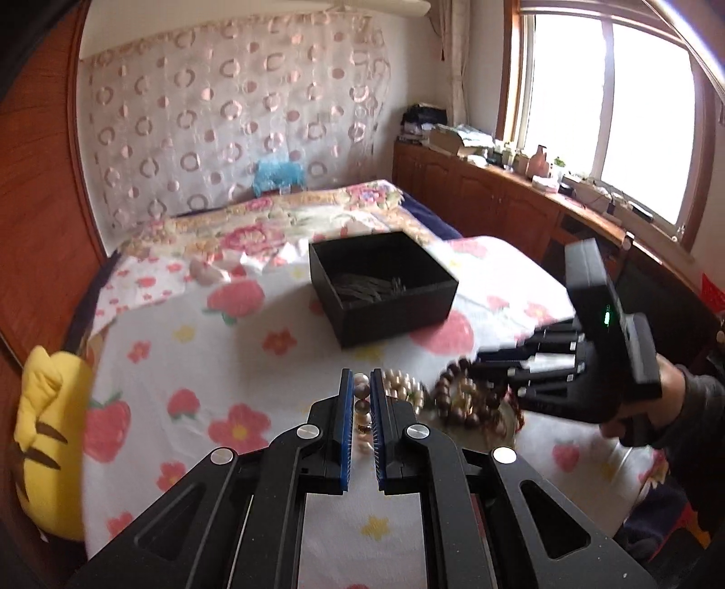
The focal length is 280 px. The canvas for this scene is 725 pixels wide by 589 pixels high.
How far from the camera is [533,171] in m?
1.288

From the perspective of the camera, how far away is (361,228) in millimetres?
888

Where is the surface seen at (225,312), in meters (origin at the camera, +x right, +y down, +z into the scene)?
(-0.162, 0.006, 0.302)

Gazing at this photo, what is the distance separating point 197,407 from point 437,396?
213mm

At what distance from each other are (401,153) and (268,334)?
220.5cm

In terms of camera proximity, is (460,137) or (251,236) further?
(460,137)

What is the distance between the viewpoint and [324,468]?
6.7cm

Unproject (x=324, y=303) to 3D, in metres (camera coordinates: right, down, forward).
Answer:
(-0.040, -0.005, 0.302)

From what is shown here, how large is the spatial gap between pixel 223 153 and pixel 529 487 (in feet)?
7.027

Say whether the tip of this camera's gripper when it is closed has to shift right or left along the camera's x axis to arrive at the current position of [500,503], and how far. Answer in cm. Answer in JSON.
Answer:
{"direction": "right", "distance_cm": 3.4}

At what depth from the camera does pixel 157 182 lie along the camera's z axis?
1424mm

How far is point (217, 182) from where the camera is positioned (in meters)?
1.667

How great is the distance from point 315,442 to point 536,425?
234 mm

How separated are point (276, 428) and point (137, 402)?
154mm

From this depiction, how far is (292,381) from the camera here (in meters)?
0.241

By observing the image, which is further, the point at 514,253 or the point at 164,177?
the point at 164,177

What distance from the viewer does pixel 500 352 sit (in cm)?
24.0

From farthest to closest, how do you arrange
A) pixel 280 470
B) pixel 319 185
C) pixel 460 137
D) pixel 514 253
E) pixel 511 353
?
pixel 319 185, pixel 460 137, pixel 514 253, pixel 511 353, pixel 280 470

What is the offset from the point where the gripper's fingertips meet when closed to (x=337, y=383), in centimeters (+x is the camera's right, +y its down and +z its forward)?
(-2.2, 3.3, 11.2)

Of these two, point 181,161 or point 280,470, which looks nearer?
point 280,470

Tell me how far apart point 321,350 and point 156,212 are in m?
2.085

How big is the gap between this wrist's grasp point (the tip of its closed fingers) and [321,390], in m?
0.117

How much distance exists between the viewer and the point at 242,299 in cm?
32.2

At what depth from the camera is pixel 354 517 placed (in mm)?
154

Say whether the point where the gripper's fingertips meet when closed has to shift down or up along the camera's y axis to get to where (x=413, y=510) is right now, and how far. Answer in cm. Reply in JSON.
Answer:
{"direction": "down", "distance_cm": 11.0}

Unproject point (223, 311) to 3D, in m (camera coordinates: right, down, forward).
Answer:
(-0.165, 0.005, 0.304)

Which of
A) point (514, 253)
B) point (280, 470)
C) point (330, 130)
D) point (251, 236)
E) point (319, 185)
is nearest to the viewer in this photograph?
point (280, 470)
